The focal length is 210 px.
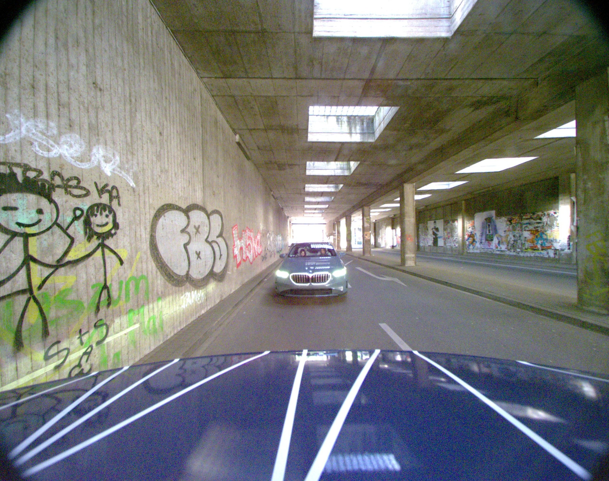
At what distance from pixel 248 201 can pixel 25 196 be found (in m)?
6.94

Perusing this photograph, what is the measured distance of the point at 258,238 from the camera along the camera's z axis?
402 inches

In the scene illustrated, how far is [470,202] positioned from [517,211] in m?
3.96

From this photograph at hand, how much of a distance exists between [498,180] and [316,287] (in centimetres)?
1433

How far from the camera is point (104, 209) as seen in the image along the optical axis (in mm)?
2321

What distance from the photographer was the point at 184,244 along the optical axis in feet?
12.5

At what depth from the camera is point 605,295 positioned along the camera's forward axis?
351 centimetres

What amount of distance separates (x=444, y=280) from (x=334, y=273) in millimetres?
4769

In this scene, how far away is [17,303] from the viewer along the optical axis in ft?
5.20

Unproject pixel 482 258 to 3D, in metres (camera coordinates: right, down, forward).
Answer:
(12.64, 1.12, 15.27)

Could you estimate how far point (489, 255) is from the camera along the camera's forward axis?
15421 mm

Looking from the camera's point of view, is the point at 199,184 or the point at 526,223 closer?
the point at 199,184

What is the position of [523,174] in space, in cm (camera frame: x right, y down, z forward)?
(1177, -367, 1157)

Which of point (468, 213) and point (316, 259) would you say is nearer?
point (316, 259)

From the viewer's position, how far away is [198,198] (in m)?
4.37

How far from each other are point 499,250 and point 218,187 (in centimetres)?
1807

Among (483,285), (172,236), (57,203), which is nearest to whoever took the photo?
(57,203)

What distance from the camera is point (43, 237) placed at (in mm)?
1756

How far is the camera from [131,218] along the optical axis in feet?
8.72

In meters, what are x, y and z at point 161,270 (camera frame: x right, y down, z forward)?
(-2.16, 0.41, 3.19)

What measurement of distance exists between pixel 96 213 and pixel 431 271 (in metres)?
10.9

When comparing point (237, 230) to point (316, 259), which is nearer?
point (237, 230)

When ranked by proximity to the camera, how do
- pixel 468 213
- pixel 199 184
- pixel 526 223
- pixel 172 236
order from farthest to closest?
1. pixel 468 213
2. pixel 526 223
3. pixel 199 184
4. pixel 172 236
